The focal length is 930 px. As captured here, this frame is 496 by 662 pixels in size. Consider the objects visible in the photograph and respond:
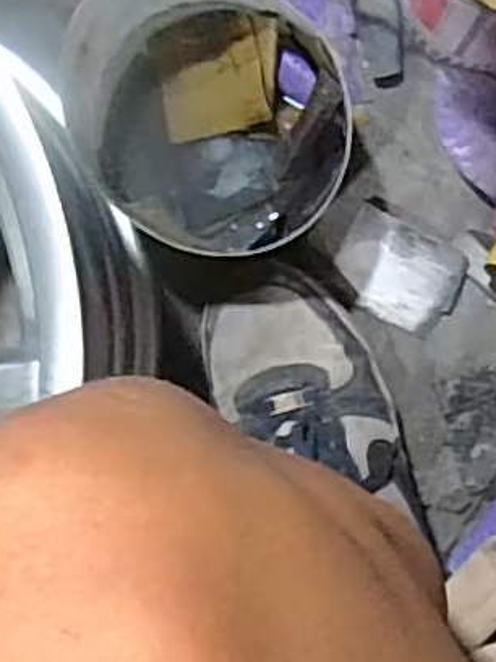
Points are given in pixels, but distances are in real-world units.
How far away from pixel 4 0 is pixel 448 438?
403mm

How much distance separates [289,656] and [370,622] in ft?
0.09

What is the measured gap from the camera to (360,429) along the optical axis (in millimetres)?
562

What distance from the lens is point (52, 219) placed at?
1.340ft

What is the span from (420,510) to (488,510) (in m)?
0.05

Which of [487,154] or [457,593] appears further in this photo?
[487,154]

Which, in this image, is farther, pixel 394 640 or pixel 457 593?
pixel 457 593

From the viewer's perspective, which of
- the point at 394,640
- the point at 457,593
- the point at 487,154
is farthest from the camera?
the point at 487,154

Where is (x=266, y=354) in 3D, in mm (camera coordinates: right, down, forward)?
(12, 14, 561)

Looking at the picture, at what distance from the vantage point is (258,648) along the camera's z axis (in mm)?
146

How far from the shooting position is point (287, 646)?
0.15m

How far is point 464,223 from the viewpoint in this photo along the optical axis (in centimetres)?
59.2

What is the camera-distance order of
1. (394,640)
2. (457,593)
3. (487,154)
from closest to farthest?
(394,640), (457,593), (487,154)

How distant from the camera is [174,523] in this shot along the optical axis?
0.15 m

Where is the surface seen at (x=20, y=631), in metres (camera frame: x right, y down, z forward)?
(-0.033, 0.044, 0.140)

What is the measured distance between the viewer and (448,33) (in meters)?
0.58

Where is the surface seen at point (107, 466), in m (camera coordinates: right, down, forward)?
(-0.022, 0.022, 0.155)

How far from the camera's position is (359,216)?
1.963ft

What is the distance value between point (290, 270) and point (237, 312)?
43 mm

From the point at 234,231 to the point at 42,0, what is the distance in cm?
19.7

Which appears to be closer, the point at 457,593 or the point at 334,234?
the point at 457,593

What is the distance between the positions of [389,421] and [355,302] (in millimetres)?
81

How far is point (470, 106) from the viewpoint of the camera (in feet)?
1.92
